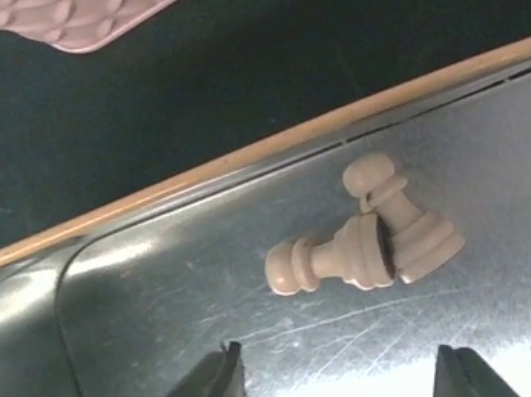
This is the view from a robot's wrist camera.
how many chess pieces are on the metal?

There are two chess pieces.

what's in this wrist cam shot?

Beige chess pawns lie on a scratched metal surface beside a dark area with a wood-coloured edge, with a textured pink item in the top left corner and dark gripper tips at the bottom.

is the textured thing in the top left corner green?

No, it's pink.

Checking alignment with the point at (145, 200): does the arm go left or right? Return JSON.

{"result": "left"}

